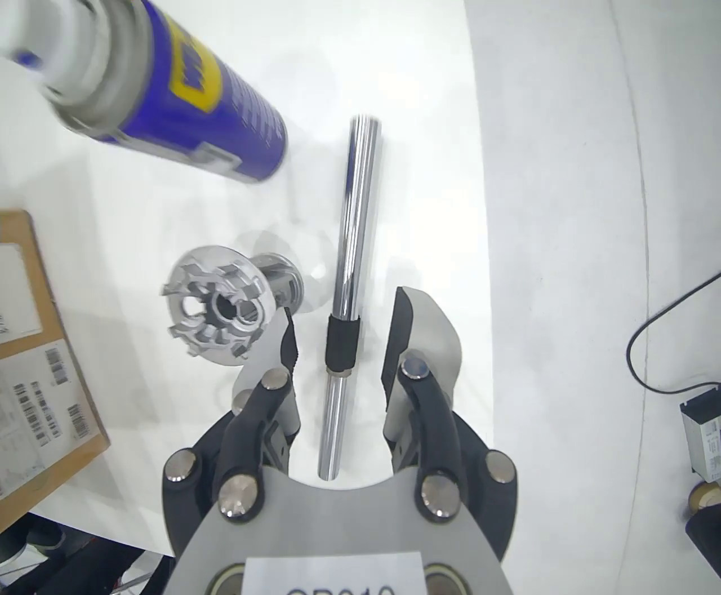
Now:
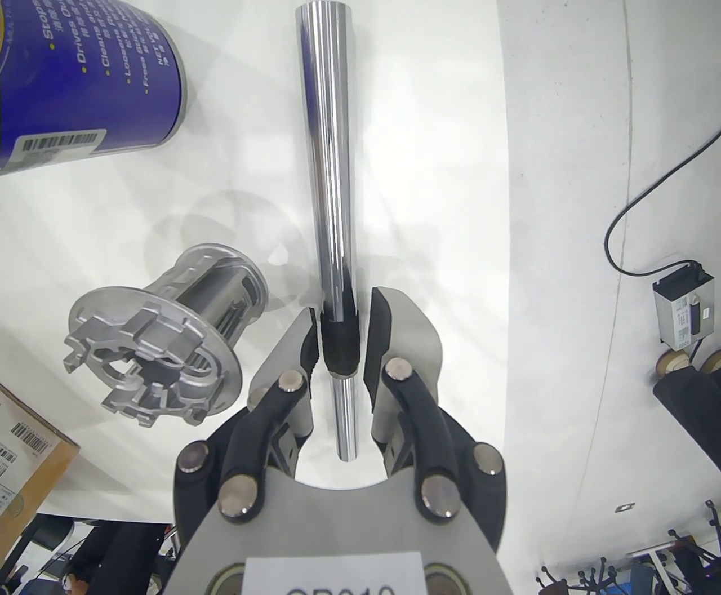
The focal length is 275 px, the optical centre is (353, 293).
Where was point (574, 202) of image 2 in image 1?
[592, 308]
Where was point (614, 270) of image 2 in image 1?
[638, 384]
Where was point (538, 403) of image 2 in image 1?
[555, 532]
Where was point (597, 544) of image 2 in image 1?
out of view
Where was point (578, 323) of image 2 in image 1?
[601, 439]
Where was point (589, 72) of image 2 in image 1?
[603, 195]
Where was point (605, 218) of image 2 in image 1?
[625, 329]
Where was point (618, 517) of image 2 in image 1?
out of view
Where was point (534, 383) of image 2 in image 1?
[552, 506]
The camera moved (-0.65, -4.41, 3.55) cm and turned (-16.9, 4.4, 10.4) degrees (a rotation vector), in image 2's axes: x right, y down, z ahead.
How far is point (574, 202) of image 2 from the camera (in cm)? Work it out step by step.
Same point in image 1: (592, 308)
Lens distortion: too large to triangulate
Depth by eye ~ 63.9 cm
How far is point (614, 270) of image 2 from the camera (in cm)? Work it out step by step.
Same point in image 1: (638, 384)
Lens distortion: too large to triangulate
Depth by eye ~ 72.3 cm
